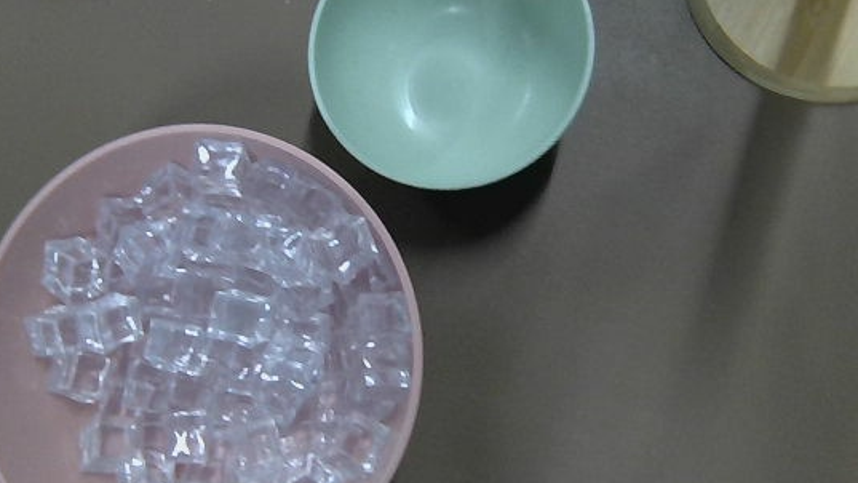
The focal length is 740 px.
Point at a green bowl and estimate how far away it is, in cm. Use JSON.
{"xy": [452, 26], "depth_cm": 40.2}
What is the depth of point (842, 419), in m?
0.37
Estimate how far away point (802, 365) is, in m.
0.37
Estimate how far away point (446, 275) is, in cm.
40.0
